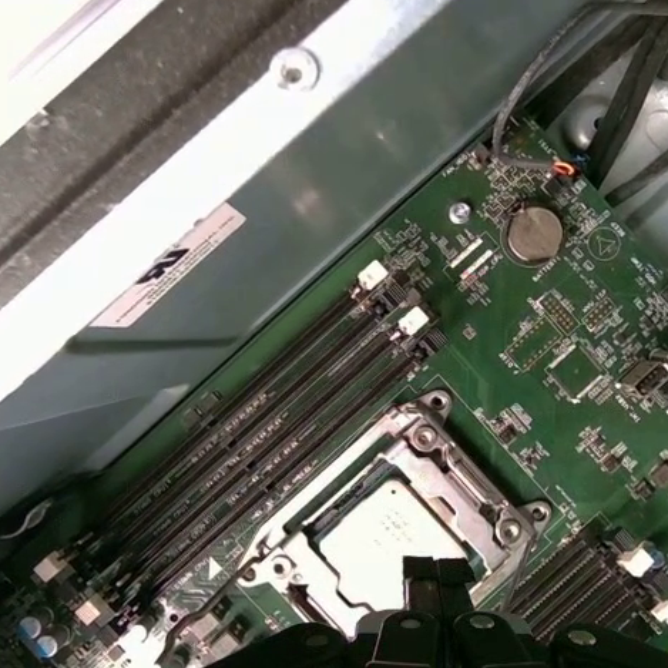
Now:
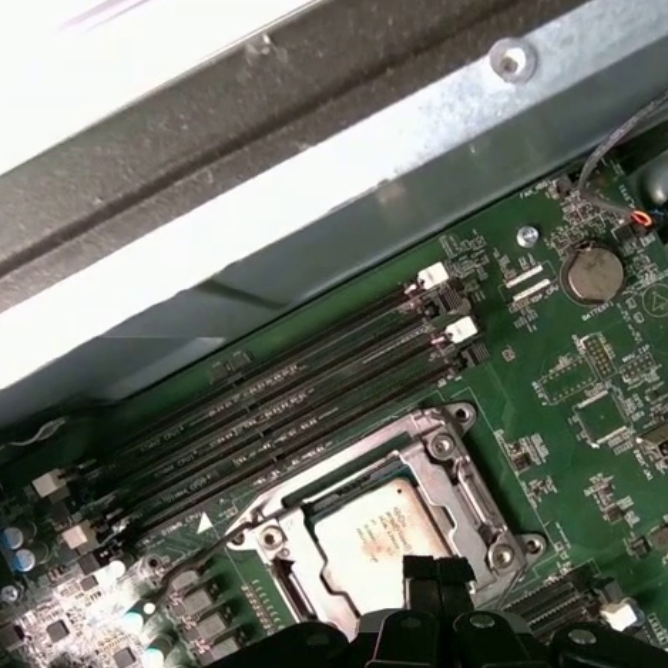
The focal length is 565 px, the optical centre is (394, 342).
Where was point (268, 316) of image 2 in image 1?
[224, 353]
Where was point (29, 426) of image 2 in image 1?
[15, 517]
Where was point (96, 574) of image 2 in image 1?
[120, 643]
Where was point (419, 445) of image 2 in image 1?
[402, 442]
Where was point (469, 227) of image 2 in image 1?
[400, 217]
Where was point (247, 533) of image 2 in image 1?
[256, 567]
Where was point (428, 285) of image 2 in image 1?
[370, 285]
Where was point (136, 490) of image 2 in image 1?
[139, 552]
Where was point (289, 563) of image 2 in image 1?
[304, 587]
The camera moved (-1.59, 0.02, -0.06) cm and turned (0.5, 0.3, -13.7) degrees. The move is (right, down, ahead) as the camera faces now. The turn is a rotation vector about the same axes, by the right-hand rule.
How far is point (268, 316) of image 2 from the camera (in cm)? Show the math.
Same point in image 1: (224, 353)
Lens distortion: small
Corrected for the turn = (224, 353) rotated by (-0.5, -0.3, 13.7) degrees = (222, 317)
Shift in x = 222 − 268 = -46 px
Pixels from centre = 222 − 394 = -172 px
Depth = (focal length × move right − pixels from centre × move ahead) ÷ shift = (565 × (-1.59) − (-172) × (-0.06)) ÷ (-46) = (-898.35 − 10.32) ÷ (-46) = -908.67 ÷ (-46) = 19.8 cm
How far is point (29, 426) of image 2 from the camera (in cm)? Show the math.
Same point in image 1: (15, 517)
Lens distortion: small
Corrected for the turn = (15, 517) rotated by (-0.5, -0.3, 13.7) degrees = (-22, 427)
Shift in x = -22 − 29 = -51 px
Pixels from centre = -22 − 394 = -416 px
Depth = (focal length × move right − pixels from centre × move ahead) ÷ shift = (565 × (-1.59) − (-416) × (-0.06)) ÷ (-51) = (-898.35 − 24.96) ÷ (-51) = -923.31 ÷ (-51) = 18.1 cm
